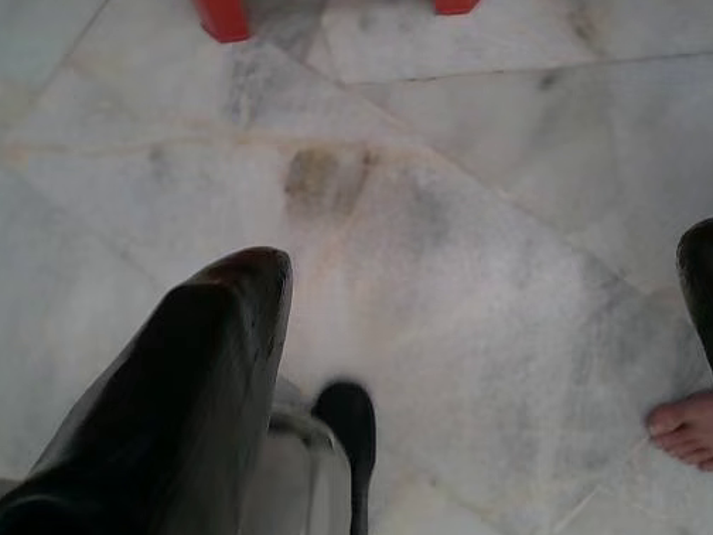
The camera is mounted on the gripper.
**Point [454, 187] closer than 30 centimetres to the lens?**
no

**Find out if point [276, 88] is farther than 30 centimetres from the camera**
yes

**What is the distance between point [92, 333] and point [24, 430], measured point to point (cm)?**
~13.0 centimetres

**depth from camera for point [631, 307]
(in cm)**
~63.0 centimetres

**Estimate the camera's range to point [6, 193]. (in cm)**
~70.3 centimetres

**how far away is point [92, 333] from the camera in this shot
(in cm)**
~67.9 centimetres

**So how far away from us is point [476, 402] in this picture (cm)?**
~63.6 centimetres

**Point [24, 430] — depth (cm)?**
~67.4 centimetres

